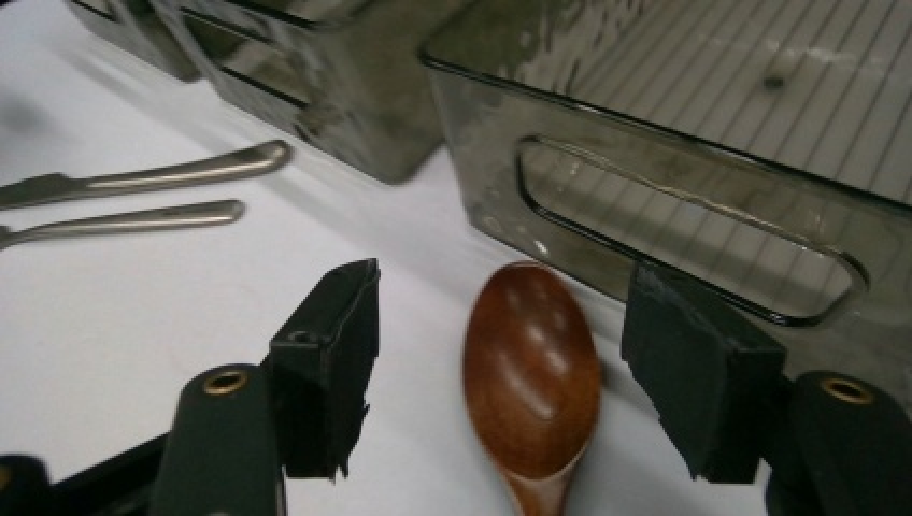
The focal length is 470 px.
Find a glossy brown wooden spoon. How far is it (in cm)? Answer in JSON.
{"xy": [532, 377], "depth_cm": 13.6}
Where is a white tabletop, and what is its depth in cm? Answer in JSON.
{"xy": [130, 323], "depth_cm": 19.6}
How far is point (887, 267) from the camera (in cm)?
8.7
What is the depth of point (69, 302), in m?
0.210
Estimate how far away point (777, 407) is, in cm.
6.4
